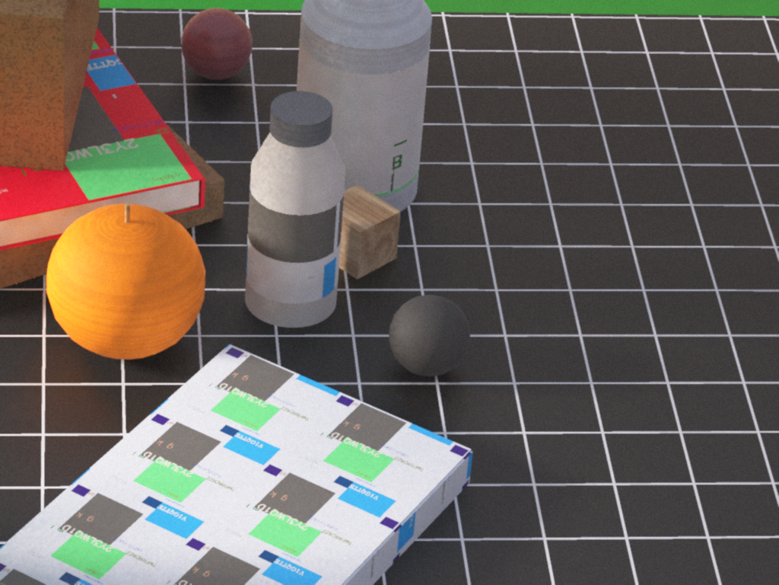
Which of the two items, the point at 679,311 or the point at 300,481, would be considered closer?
the point at 300,481

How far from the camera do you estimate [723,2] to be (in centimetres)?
322.1

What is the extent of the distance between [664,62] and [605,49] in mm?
35

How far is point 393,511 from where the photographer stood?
4.408ft

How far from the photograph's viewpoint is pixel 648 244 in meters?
1.560

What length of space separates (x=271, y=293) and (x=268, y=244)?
29 millimetres

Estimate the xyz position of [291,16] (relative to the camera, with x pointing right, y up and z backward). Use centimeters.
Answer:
(-5.7, 16.0, -172.1)

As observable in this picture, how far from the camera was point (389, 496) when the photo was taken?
1352 millimetres

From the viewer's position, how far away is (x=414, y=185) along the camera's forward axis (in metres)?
1.572

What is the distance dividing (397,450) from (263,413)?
67 mm

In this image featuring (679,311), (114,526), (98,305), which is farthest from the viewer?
(679,311)

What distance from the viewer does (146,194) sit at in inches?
58.95

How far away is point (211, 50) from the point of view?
163.4 centimetres

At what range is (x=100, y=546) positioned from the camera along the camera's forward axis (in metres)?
1.311

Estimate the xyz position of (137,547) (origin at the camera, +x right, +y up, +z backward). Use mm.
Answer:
(-112, -113, -1313)

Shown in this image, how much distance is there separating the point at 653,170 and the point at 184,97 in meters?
0.263

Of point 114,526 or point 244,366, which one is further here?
point 244,366
